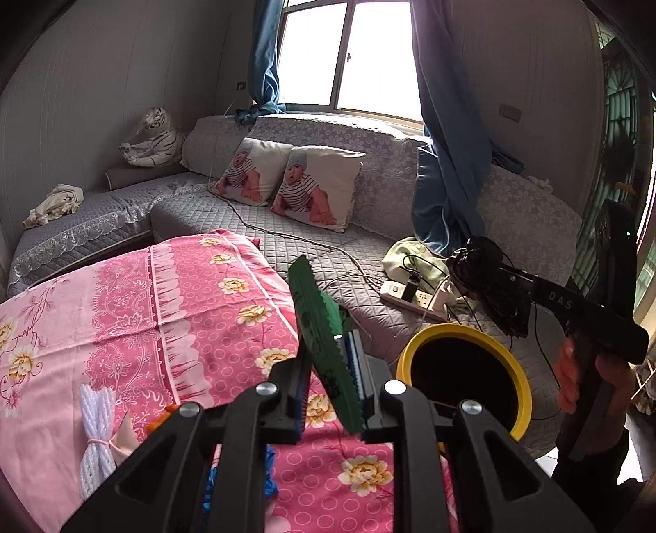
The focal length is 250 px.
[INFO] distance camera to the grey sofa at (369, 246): 0.976m
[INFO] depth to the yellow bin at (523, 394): 0.317m
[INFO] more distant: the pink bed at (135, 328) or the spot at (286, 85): the spot at (286, 85)
